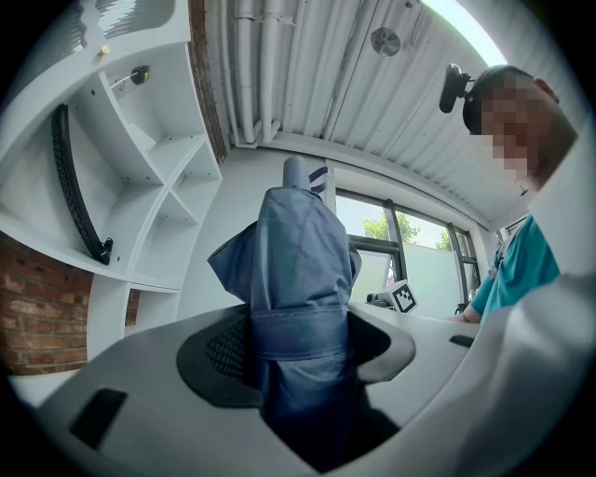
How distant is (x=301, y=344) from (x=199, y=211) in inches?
30.36

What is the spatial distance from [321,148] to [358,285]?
149.4 cm

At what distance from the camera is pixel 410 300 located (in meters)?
0.235

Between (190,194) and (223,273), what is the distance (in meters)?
0.816

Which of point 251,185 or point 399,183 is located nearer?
point 251,185

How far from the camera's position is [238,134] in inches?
41.33

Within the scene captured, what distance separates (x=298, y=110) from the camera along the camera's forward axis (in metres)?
1.137

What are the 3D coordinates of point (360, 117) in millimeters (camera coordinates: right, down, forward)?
(646, -1214, 1100)

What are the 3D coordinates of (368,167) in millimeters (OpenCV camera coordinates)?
(818, -806, 1420)

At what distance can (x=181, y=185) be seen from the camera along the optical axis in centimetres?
66.5

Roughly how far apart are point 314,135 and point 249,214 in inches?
46.69

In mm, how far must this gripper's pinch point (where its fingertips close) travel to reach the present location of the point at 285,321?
34

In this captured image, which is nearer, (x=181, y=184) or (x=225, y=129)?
(x=181, y=184)

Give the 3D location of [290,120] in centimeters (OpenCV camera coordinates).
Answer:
(-7.5, -123.5, 123.6)

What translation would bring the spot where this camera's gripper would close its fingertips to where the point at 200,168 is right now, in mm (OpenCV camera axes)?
(-541, -436, 532)

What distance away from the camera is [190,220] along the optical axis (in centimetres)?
57.4

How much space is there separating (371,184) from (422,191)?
89.3 cm

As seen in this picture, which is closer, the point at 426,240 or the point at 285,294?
the point at 285,294

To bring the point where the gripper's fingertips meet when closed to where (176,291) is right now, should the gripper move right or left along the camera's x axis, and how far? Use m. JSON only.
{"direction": "left", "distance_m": 0.525}

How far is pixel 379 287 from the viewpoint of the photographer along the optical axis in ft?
4.630

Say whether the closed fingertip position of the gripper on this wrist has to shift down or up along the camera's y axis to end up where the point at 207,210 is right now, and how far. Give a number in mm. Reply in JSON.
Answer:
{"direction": "up", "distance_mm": 195}

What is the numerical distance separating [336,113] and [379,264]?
1.693 metres

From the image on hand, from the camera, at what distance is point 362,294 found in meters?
1.356

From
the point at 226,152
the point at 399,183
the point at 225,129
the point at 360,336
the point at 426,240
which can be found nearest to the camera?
the point at 360,336

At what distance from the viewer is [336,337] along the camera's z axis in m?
0.080

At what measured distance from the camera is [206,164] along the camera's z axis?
62.0cm

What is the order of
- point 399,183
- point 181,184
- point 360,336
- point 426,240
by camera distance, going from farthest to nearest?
1. point 426,240
2. point 399,183
3. point 181,184
4. point 360,336
